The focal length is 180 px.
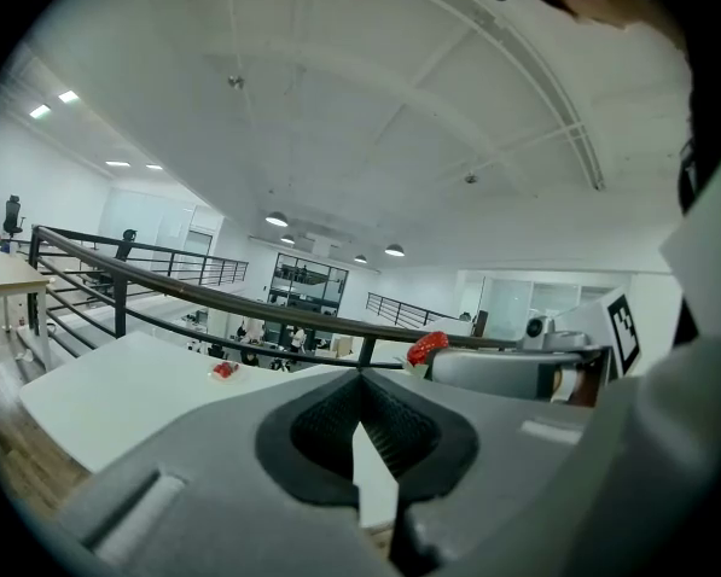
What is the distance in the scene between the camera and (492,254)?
11.841 ft

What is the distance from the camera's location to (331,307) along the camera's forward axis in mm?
7806

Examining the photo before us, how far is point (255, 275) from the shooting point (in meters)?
7.24

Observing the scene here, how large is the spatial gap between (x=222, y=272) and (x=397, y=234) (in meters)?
6.27

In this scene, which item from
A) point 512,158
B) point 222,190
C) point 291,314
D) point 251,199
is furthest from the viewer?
point 251,199

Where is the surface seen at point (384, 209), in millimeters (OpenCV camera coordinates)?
(711, -2336, 5097)

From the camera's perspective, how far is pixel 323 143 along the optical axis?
2.98m

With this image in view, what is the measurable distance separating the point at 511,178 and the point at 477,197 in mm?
989

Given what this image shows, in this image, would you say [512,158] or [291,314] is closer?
[291,314]

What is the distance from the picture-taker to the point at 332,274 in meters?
7.68

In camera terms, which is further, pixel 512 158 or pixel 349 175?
pixel 349 175

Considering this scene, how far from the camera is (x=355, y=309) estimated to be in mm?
8107

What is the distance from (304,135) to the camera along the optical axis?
2797 millimetres

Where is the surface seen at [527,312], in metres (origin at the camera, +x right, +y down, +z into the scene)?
(4.782, 0.710, 4.168)

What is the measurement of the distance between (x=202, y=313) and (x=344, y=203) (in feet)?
25.17

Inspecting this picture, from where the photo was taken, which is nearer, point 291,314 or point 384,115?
point 291,314

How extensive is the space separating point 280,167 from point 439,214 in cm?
436.3

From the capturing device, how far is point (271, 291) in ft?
24.15

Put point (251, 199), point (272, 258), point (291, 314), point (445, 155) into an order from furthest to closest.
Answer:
1. point (272, 258)
2. point (251, 199)
3. point (445, 155)
4. point (291, 314)

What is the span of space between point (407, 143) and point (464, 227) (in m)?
2.70

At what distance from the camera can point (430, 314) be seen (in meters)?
5.28

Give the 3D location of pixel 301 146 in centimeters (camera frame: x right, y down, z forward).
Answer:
(-122.7, -292.3, 309.4)

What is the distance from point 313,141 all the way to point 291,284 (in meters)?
5.62
